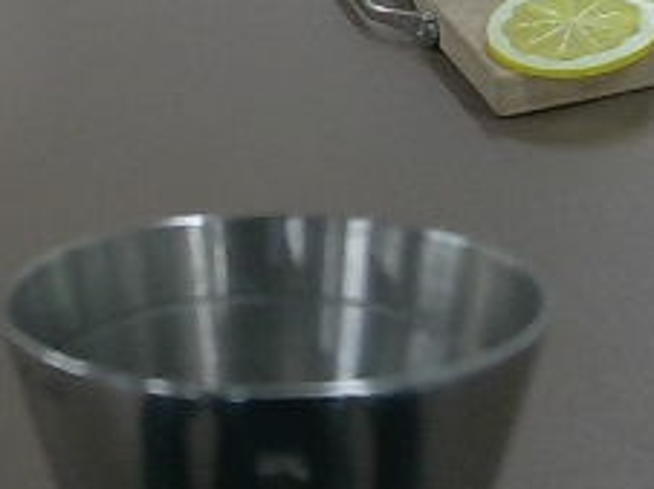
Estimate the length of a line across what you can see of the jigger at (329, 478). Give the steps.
Physical size ≈ 3.9 cm
Edge pixels: (56, 478), (493, 478)
Size in pixels = 493 - 56 = 437 px
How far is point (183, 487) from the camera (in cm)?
11.2
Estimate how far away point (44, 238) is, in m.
0.45
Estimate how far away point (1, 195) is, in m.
0.48
